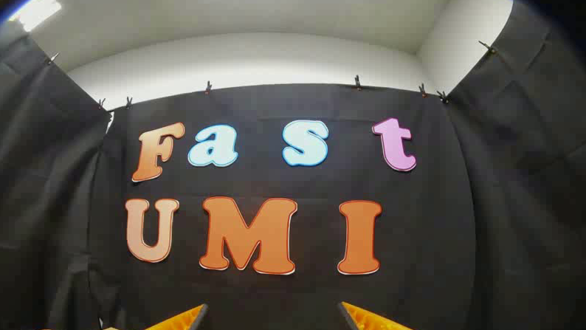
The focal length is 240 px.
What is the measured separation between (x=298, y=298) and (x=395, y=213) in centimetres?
54.9

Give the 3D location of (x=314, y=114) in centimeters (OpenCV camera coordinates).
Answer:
(11.4, -30.2, 123.6)

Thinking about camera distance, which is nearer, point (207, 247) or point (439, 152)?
point (207, 247)

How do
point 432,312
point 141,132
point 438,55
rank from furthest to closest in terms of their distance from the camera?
point 438,55
point 141,132
point 432,312

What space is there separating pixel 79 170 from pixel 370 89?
71.94 inches

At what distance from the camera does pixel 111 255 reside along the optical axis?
35.42 inches

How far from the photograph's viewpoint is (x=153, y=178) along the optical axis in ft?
3.510

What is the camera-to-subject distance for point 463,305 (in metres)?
0.667

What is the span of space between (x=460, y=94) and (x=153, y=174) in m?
1.907

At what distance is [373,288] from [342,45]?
8.440 feet

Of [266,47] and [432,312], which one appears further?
[266,47]

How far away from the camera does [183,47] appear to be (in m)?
2.217

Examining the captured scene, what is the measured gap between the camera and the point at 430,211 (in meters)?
0.930

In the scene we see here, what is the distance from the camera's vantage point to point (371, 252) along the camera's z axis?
0.828 meters

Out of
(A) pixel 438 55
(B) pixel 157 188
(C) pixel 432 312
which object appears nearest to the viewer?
(C) pixel 432 312

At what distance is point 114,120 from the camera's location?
4.420 feet

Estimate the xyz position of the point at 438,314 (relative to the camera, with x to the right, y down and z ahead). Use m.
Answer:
(0.622, 0.643, 0.665)

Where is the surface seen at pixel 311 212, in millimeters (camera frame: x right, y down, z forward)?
(74, 208, 919)

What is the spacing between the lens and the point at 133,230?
3.045ft

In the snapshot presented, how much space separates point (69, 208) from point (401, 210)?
1672mm

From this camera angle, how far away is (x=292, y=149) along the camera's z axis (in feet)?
3.597

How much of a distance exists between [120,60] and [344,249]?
3.306m

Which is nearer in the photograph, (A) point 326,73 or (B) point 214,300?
(B) point 214,300
